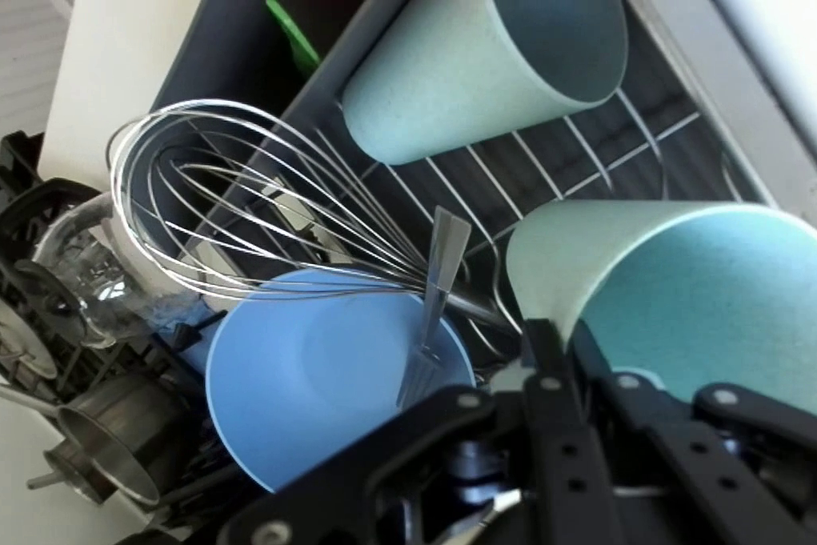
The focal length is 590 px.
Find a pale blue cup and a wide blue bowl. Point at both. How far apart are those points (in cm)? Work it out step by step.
Pale blue cup: at (480, 66), depth ~ 22.6 cm
Wide blue bowl: at (309, 353), depth ~ 42.2 cm
Offset in the image plane ~ 17.3 cm
Depth offset = 42.2 - 22.6 = 19.6 cm
Distance = sqrt(offset in the image plane**2 + depth offset**2) = sqrt(17.3**2 + 19.6**2) = 26.1 cm
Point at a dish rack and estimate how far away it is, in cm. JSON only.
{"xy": [690, 138], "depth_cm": 29.6}
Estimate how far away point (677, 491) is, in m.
0.092
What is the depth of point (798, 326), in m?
0.172
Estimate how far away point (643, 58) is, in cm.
28.7
